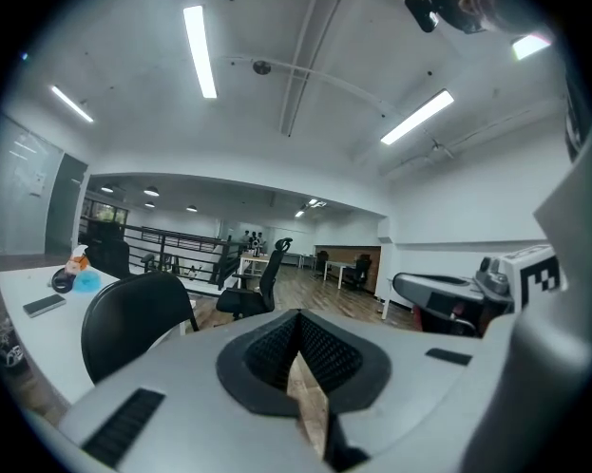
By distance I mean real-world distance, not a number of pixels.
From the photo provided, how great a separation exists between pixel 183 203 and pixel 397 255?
702.7 centimetres

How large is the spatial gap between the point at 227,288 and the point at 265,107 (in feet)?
10.551

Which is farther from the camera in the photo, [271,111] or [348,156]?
[348,156]

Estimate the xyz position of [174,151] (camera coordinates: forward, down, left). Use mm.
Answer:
(2429, -1974, 2803)

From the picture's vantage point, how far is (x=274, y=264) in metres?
1.503

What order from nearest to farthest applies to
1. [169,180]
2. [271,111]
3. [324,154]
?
[271,111], [324,154], [169,180]

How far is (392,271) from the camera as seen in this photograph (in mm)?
3150

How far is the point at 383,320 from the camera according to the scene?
2.094 metres

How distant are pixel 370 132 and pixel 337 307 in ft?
12.148

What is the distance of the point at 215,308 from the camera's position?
1.947 m

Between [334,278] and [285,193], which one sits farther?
[334,278]

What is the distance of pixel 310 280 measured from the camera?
505.4 centimetres

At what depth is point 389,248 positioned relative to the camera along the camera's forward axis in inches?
133.41

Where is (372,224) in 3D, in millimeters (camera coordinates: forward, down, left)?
(4201, -379, -2428)

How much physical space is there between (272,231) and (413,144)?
5235 millimetres

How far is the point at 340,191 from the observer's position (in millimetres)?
3111

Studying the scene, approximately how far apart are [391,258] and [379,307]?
4.167 feet

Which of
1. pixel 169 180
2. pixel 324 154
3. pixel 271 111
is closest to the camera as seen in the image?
pixel 271 111

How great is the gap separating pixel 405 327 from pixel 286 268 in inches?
195.89

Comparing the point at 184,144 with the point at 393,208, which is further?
the point at 393,208

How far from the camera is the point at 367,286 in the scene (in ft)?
12.858

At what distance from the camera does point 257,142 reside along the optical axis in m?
2.780

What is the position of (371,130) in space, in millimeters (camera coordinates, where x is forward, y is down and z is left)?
(2341, -2170, -1529)
